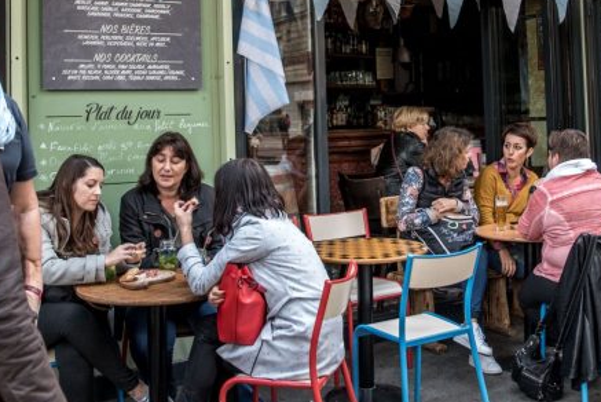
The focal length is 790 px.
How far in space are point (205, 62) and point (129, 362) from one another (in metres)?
1.93

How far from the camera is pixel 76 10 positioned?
15.1ft

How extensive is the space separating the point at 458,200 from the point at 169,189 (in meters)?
1.90

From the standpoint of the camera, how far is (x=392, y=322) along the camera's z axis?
13.4ft

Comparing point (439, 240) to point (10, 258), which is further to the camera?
point (439, 240)

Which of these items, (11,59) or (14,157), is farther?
(11,59)

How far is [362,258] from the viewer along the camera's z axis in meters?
4.30

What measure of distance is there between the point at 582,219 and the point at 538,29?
11.8 ft

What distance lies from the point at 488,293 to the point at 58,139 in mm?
3151

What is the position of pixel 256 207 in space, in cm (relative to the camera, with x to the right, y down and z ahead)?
(-19, 2, 337)

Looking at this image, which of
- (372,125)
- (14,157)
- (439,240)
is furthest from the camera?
(372,125)

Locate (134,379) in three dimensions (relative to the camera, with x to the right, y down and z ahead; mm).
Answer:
(-802, 855, 3895)

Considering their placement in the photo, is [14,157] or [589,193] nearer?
[14,157]

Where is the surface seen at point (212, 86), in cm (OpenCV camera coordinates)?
(-57, -75, 512)

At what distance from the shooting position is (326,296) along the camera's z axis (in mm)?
3113

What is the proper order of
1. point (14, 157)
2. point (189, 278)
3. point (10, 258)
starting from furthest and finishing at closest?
point (189, 278), point (14, 157), point (10, 258)

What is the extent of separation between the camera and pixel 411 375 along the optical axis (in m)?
4.89

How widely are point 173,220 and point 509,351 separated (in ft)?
7.96

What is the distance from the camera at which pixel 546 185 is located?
4.37m

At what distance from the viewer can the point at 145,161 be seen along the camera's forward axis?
189 inches

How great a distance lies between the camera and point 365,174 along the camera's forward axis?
313 inches

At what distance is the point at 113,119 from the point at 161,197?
68 centimetres

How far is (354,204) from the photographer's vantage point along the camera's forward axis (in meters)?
7.14
